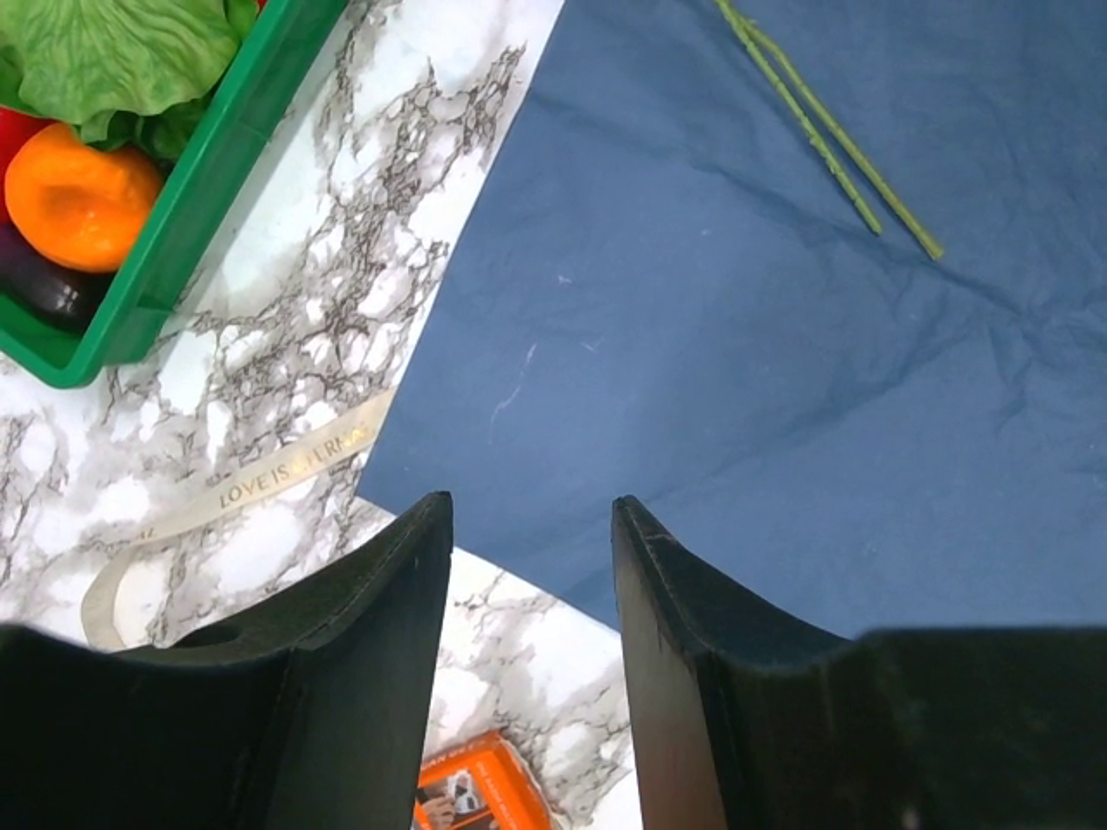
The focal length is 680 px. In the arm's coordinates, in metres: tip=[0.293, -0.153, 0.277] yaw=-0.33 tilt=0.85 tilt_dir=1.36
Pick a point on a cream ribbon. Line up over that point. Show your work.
Cream ribbon: pixel (351, 433)
Where the gripper would land: (607, 442)
Error right in the image ≈ -0.163 m
Error up in the image ≈ 0.006 m
Image right, in the arm's axes = (cos(yaw), sin(yaw)) = (cos(-0.33), sin(-0.33)) = (0.946, -0.324)
Image up, in the arm's axes = (-sin(yaw), cos(yaw)) = (0.324, 0.946)
Move = error right × image right + error up × image up = -0.163 × (0.946, -0.324) + 0.006 × (0.324, 0.946) = (-0.152, 0.058) m
Target = tip + move = (0.293, -0.153) + (-0.152, 0.058) = (0.141, -0.095) m
Distance to move = √((-0.152)² + 0.058²) = 0.163 m
Lined up before moving (within 0.02 m)? 0.163 ≥ 0.02, so no
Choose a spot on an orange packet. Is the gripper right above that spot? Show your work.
Orange packet: pixel (474, 785)
Where the gripper would land: (607, 442)
Error right in the image ≈ -0.080 m
Error up in the image ≈ -0.209 m
Image right, in the arm's axes = (cos(yaw), sin(yaw)) = (cos(-0.33), sin(-0.33)) = (0.946, -0.324)
Image up, in the arm's axes = (-sin(yaw), cos(yaw)) = (0.324, 0.946)
Move = error right × image right + error up × image up = -0.080 × (0.946, -0.324) + (-0.209) × (0.324, 0.946) = (-0.143, -0.172) m
Target = tip + move = (0.293, -0.153) + (-0.143, -0.172) = (0.150, -0.325) m
Distance to move = √((-0.143)² + (-0.172)²) = 0.224 m
Lined up (within 0.02 m)? 0.224 ≥ 0.02, so no
